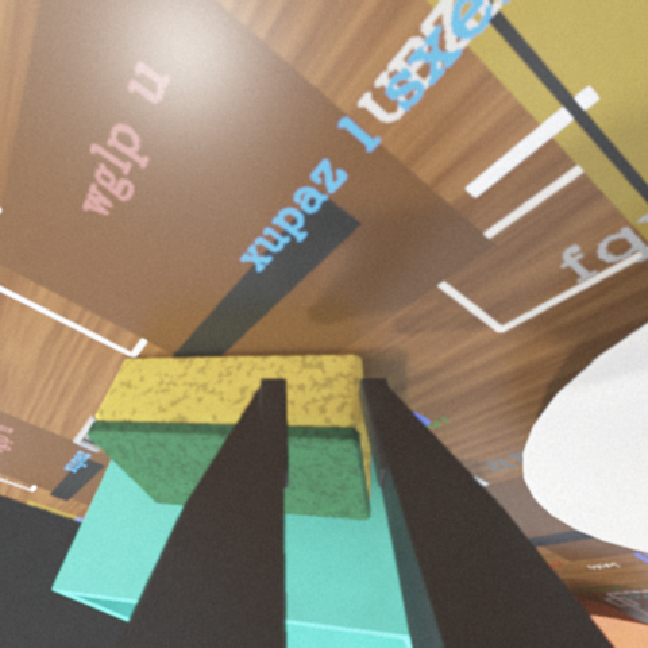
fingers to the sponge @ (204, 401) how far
4.6cm.
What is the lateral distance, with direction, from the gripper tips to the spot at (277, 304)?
Left by 1.3cm.
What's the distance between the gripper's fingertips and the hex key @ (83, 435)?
16.5cm.
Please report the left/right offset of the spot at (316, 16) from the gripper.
Left by 0.6cm.
